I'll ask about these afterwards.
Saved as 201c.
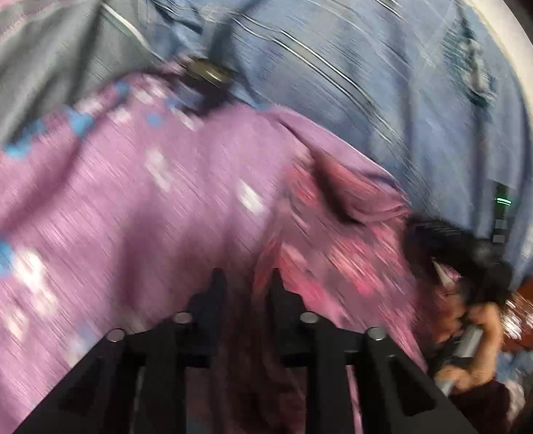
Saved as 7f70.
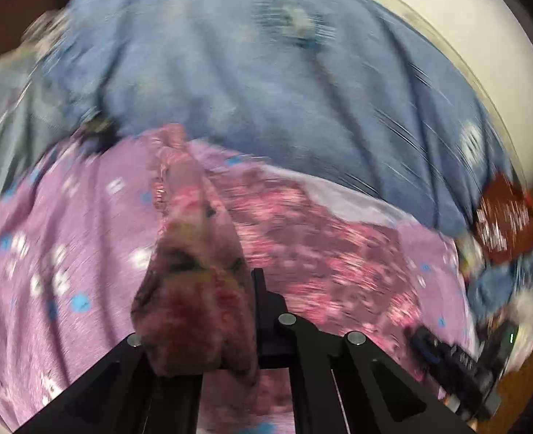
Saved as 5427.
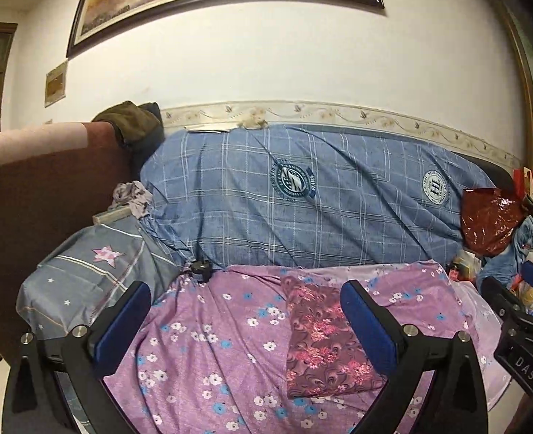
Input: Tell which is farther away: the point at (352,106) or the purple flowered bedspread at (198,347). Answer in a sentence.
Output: The point at (352,106) is farther.
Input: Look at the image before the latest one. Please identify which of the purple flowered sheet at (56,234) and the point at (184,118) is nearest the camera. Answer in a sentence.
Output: The purple flowered sheet at (56,234) sits closer.
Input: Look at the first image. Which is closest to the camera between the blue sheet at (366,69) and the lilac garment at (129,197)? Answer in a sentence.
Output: It's the lilac garment.
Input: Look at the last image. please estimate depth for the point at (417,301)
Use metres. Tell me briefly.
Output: Roughly 0.490 meters from the viewpoint.
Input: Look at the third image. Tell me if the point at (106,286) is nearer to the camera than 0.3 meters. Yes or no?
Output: no
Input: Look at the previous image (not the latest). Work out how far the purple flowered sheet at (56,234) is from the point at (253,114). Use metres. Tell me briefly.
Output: Roughly 0.339 meters.
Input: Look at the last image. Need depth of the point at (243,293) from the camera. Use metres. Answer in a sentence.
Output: I'd say 0.570 meters.
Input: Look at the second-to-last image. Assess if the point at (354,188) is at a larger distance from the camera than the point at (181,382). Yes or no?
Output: yes
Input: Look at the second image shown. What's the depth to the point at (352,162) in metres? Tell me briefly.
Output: Maybe 0.402 meters.
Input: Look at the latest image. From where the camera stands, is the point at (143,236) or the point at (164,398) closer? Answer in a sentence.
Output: I'd say the point at (164,398).
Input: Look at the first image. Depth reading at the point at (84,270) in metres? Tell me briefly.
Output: Roughly 0.086 meters.
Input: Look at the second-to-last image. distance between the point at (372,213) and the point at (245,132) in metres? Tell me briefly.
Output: Looks like 0.291 meters.
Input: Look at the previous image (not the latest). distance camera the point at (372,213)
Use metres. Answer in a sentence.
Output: Its depth is about 0.421 meters.
